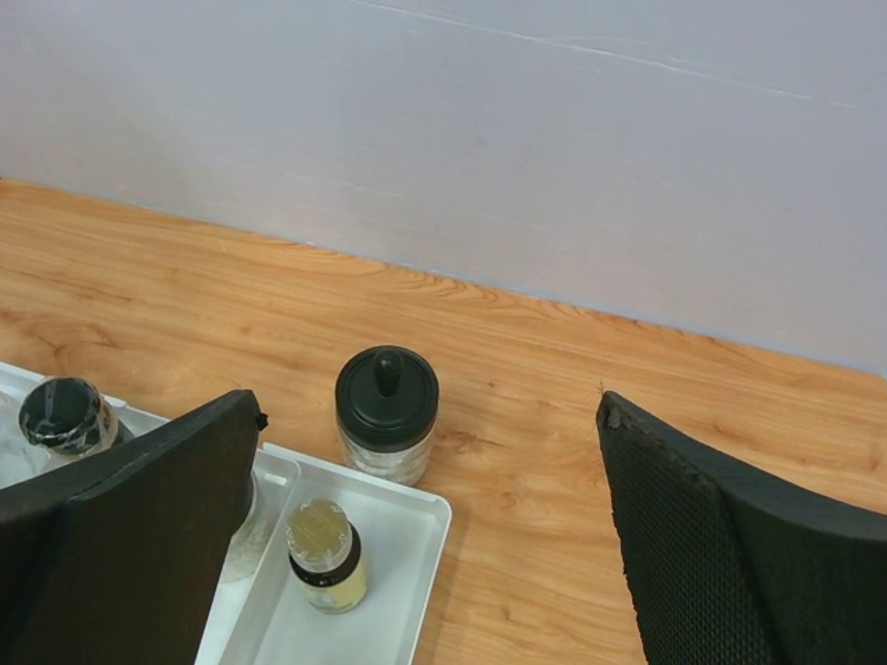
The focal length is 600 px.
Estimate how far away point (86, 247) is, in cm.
51.9
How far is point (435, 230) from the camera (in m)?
0.491
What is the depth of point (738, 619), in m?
0.075
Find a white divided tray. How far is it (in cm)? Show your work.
Pixel: (265, 626)
Endpoints: (259, 561), (424, 609)
Size in the image = √((424 − 259)² + (609 − 561)²) = 172 px
Real size ≈ 11.0 cm
Depth = focal length × real size ÷ size in the image = 600 × 11.0 ÷ 172 = 38.4 cm
